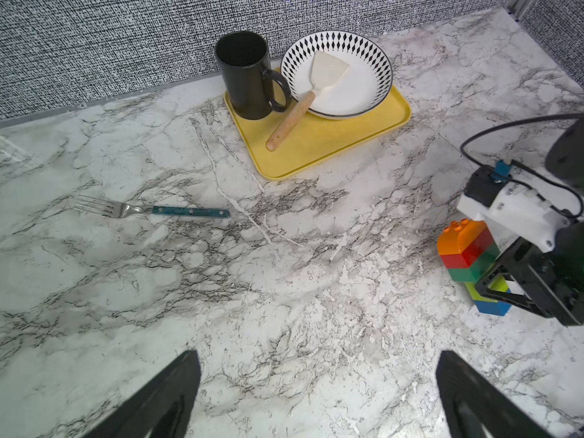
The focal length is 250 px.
A straight line from the wooden handle at column 329, row 71 to the yellow plastic tray at column 334, row 147 would be 16 cm long.
Between the wooden handle at column 329, row 71 and the teal handle at column 183, row 211, the one more in the foreground is the teal handle.
In the comparison between the yellow plastic tray at column 334, row 147 and the black mug at column 245, row 76, the closer to the camera is the black mug.
The teal handle at column 183, row 211 and the black mug at column 245, row 76 sit about 21 cm from each other.
